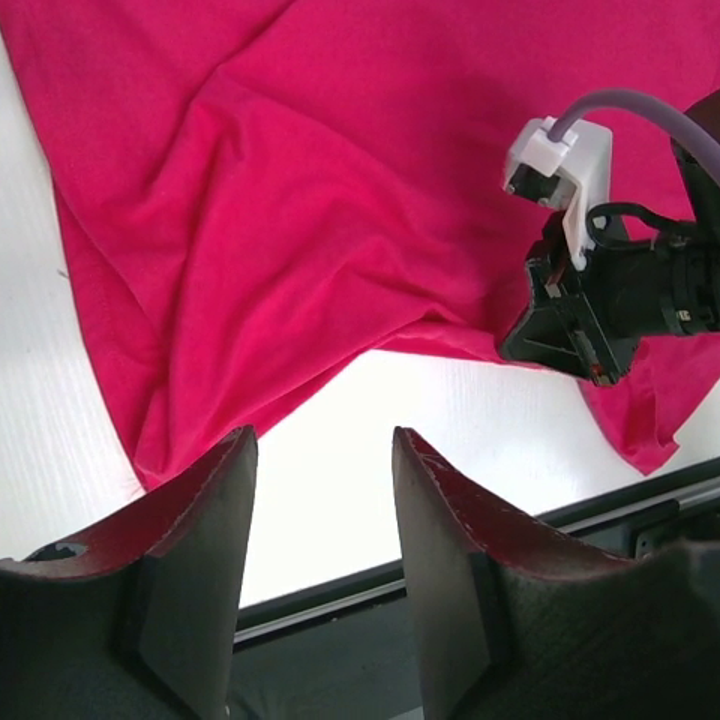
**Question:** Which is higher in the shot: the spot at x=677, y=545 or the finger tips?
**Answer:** the finger tips

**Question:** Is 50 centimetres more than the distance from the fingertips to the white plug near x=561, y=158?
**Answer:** yes

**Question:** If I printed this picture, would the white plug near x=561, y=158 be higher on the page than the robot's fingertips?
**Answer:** yes

